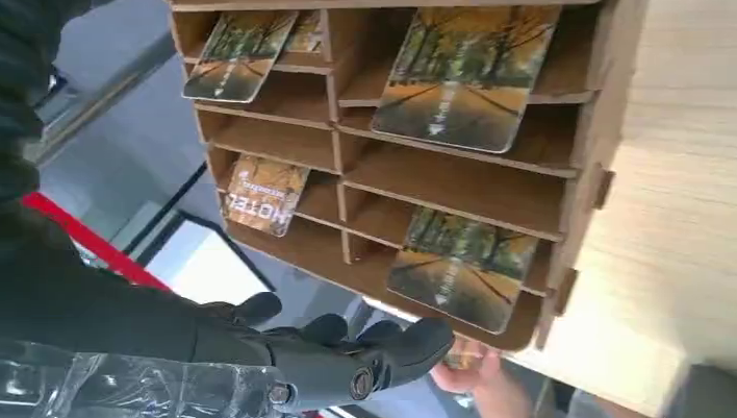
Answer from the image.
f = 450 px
Estimate the depth separation of the surface at (275, 53) relative to the surface at (536, 226).
A: 1.8 centimetres B: 7.0 centimetres C: 0.9 centimetres D: 3.5 centimetres
D
Depth ordering question: the surface at (647, 304) in front of the surface at (255, 72) relative to the camera?
A: No B: Yes
A
Compare the depth of the surface at (212, 275) and the surface at (365, 271). Which is farther?
A: the surface at (365, 271) B: the surface at (212, 275)
B
Determine whether the surface at (526, 54) is located at a distance greater than 30 centimetres from the camera.
A: No B: Yes
A
How far is it from the surface at (365, 271) over to the surface at (275, 53)?
A: 5.9 centimetres B: 24.2 centimetres C: 49.0 centimetres D: 11.9 centimetres
D
